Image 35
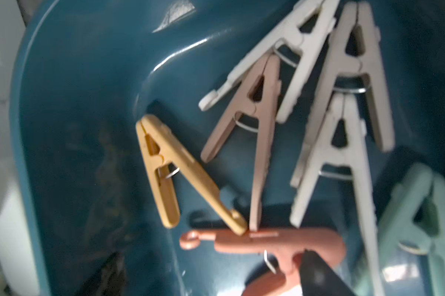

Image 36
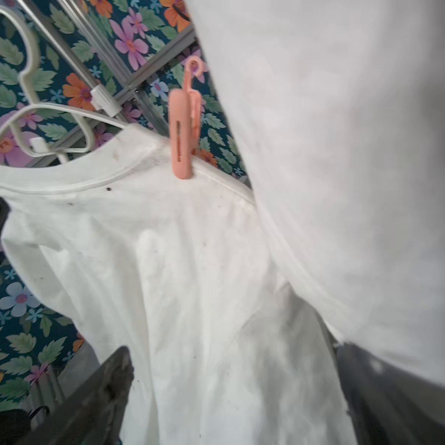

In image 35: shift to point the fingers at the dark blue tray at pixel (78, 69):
61 millimeters to the left, 58 millimeters up.
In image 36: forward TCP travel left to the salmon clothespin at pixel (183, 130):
126 millimeters.
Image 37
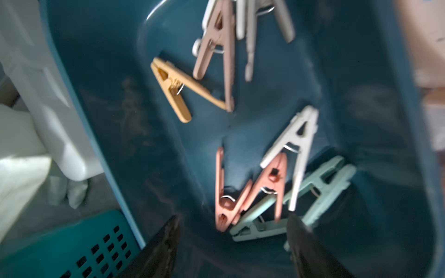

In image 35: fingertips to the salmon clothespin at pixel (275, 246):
40 millimeters.
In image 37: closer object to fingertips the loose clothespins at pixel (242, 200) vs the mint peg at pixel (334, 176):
The loose clothespins.
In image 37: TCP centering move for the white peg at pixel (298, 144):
50 millimeters to the right, 30 millimeters up.
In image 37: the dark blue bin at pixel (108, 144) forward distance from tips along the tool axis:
30 millimeters.
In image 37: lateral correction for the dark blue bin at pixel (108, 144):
Left.
